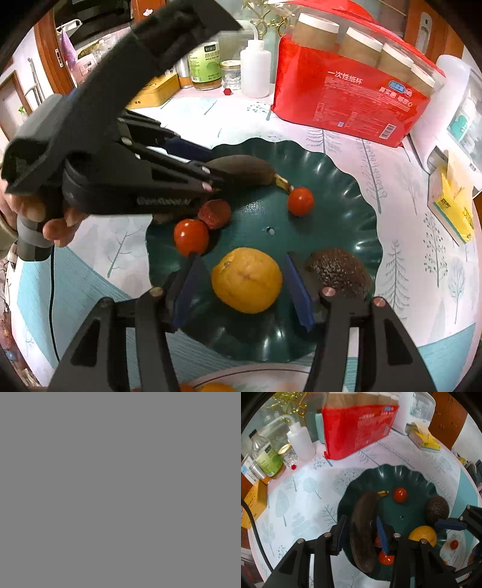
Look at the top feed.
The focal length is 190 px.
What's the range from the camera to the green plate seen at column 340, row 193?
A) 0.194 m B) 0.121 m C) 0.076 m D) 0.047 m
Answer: A
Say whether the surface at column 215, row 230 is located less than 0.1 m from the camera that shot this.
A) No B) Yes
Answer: A
